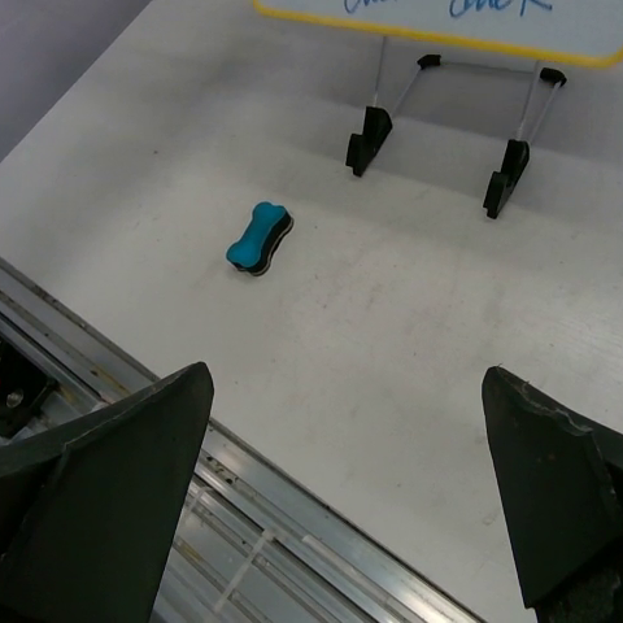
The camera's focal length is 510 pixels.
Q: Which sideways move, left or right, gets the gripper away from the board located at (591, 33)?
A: left
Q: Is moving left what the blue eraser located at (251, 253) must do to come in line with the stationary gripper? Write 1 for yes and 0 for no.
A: 0
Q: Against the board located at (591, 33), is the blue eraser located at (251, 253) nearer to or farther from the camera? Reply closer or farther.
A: farther
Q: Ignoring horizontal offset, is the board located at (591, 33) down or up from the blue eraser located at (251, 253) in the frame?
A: up
